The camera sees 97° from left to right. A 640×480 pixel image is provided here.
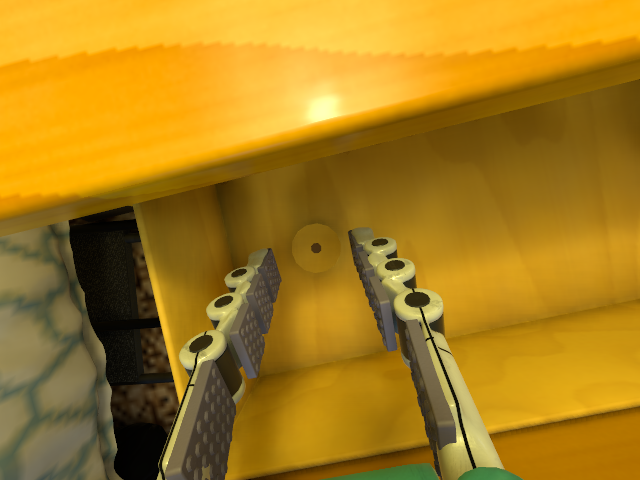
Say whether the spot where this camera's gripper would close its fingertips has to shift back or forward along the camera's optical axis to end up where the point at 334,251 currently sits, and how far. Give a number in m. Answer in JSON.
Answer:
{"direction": "forward", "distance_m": 0.034}

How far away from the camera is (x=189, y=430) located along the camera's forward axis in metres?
0.067

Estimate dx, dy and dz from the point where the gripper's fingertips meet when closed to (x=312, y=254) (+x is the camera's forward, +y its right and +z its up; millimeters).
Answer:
(35, -2, 7)

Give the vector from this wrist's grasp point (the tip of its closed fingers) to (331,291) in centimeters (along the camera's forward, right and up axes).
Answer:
(7.9, 1.2, -2.5)

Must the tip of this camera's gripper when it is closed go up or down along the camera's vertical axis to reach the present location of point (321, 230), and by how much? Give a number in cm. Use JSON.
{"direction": "up", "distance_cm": 2.3}

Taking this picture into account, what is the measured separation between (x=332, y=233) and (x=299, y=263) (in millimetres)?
29

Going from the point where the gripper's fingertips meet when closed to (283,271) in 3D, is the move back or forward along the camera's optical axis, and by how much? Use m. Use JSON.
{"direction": "forward", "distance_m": 0.081}

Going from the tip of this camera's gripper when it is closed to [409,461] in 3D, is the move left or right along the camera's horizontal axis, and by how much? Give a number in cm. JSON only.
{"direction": "right", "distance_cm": 4.2}

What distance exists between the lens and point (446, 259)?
222 millimetres

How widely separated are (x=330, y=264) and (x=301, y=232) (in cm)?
2.8

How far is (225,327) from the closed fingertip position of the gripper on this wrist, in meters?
0.057

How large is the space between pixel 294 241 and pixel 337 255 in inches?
1.15

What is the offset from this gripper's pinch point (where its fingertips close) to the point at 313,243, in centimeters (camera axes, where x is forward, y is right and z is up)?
(3.5, -0.1, 1.4)

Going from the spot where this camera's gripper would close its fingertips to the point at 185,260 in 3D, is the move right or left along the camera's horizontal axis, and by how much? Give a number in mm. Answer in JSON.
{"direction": "left", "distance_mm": 73}

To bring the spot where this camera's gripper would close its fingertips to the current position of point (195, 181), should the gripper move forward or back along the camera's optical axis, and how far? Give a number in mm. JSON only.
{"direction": "back", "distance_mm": 66}

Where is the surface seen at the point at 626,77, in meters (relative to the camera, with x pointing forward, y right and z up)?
(0.079, 0.085, 0.045)

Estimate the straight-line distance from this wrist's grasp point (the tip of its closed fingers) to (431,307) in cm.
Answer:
7.3

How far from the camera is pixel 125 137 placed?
0.073 metres

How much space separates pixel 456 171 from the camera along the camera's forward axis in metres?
0.221

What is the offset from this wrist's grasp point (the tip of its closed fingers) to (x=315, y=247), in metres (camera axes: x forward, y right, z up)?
(0.034, 0.000, 0.012)
